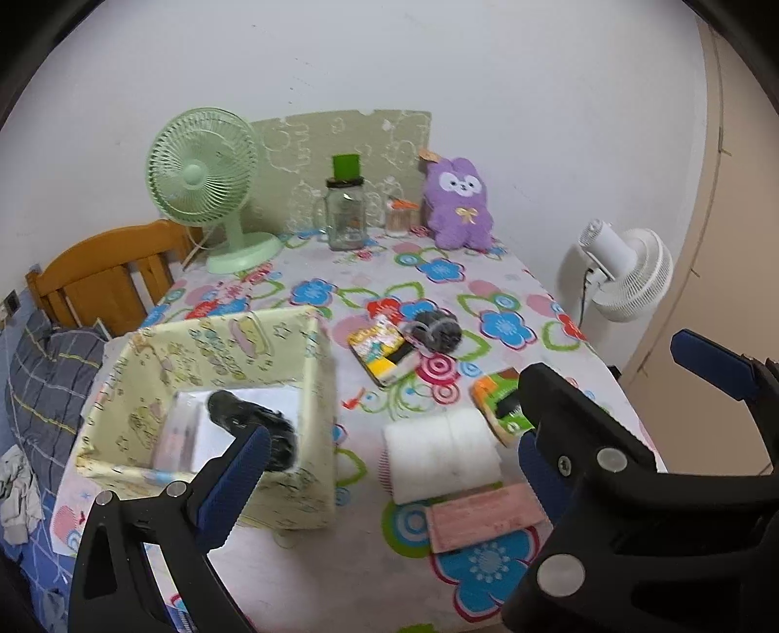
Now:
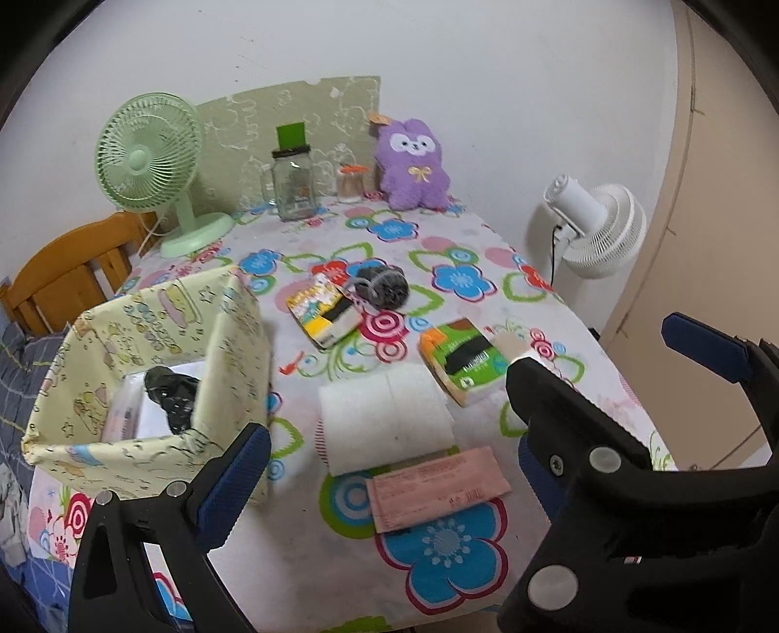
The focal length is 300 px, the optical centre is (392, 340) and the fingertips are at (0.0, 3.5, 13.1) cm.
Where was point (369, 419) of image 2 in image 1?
[431, 456]
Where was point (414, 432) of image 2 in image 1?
[468, 469]
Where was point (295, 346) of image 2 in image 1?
[357, 382]
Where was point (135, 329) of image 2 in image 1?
[198, 352]
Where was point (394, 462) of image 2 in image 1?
[449, 493]
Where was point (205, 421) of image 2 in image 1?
[309, 461]
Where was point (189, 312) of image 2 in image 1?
[260, 344]
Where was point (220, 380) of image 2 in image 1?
[315, 421]
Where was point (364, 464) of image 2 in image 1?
[424, 494]
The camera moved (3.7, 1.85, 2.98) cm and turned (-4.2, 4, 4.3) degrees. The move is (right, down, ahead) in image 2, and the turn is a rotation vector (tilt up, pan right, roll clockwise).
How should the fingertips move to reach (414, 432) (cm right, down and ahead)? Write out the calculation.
Match in image 1: (468, 469)
Lens distortion: too large to triangulate
Estimated depth ≈ 19.8 cm
Right of the camera ≈ 1.5 cm
Down from the camera ≈ 6.3 cm
From the fingertips = (right, down, depth) - fingertips = (1.5, 6.3, 19.8) - (0.0, 3.5, 13.1) = (1.5, 2.8, 6.7) cm
Is that point where the fingertips would close? no
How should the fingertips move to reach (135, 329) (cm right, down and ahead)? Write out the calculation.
Match in image 1: (198, 352)
Lens distortion: too large to triangulate
Estimated depth ≈ 20.0 cm
Right of the camera ≈ -23.8 cm
Down from the camera ≈ -1.0 cm
From the fingertips = (right, down, depth) - fingertips = (-23.8, -1.0, 20.0) - (0.0, 3.5, 13.1) = (-23.8, -4.5, 6.9) cm
Is that point where the fingertips would close? no
